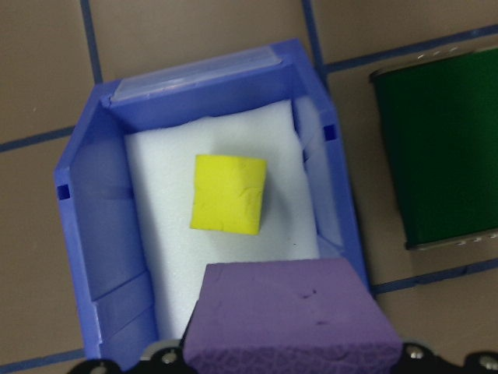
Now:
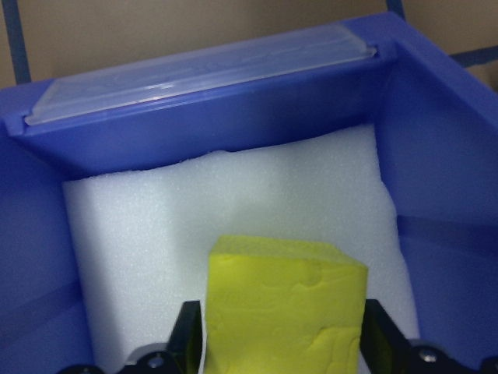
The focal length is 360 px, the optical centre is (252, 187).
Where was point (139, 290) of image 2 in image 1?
[164, 192]
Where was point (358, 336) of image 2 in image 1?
[261, 191]
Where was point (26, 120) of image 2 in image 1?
[110, 99]
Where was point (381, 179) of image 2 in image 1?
[294, 129]
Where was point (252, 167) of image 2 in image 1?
[224, 125]
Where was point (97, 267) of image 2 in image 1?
[142, 180]
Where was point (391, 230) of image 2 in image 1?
[299, 156]
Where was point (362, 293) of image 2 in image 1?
[263, 170]
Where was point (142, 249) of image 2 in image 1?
[165, 170]
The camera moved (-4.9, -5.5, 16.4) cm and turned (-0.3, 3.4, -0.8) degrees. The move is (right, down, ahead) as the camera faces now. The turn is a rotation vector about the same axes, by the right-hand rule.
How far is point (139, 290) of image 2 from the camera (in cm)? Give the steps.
Same point in image 1: (164, 192)
Lens distortion: small
Without the rotation = (164, 192) rotated by (0.3, -3.4, 0.8) degrees = (141, 189)
Shift in y = 189 - 290 = -101 px
Pixels from centre = 189 - 187 = 2 px
Depth = (focal length * move down - pixels from centre * move ahead) / shift = (360 * (-5.5) - 2 * 16.4) / (-101) = (-1980 - 32.8) / (-101) = -2012.8 / (-101) = 19.9 cm
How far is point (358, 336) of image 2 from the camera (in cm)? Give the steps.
Same point in image 1: (261, 191)
Lens distortion: small
Without the rotation = (261, 191) rotated by (0.3, -3.4, 0.8) degrees = (240, 189)
Shift in y = 189 - 336 = -147 px
Pixels from centre = 189 - 187 = 2 px
Depth = (focal length * move down - pixels from centre * move ahead) / shift = (360 * (-5.5) - 2 * 16.4) / (-147) = (-1980 - 32.8) / (-147) = -2012.8 / (-147) = 13.7 cm
